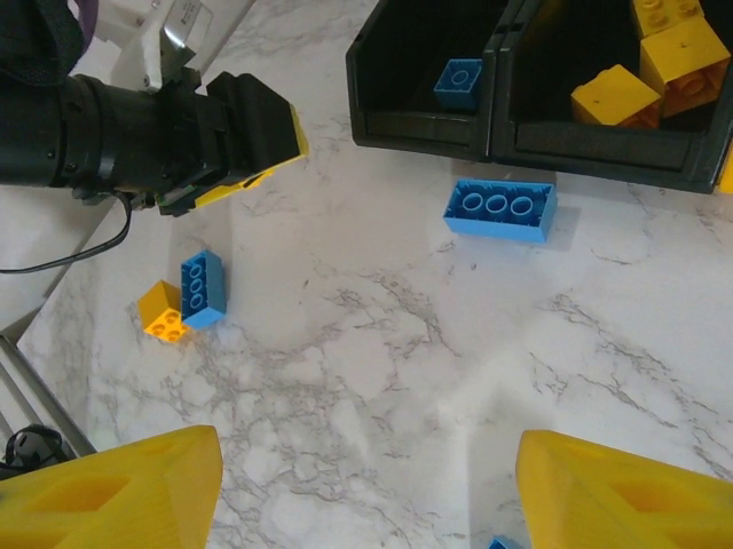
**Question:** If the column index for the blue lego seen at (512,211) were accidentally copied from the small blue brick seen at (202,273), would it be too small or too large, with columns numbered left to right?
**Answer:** too small

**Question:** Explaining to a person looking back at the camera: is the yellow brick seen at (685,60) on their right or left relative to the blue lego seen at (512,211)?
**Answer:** left

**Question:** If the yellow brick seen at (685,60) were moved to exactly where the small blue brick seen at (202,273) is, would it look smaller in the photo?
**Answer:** yes

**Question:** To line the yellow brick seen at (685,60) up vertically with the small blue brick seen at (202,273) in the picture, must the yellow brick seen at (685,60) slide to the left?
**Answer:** yes

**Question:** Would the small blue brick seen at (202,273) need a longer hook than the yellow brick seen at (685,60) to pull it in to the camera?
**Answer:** yes

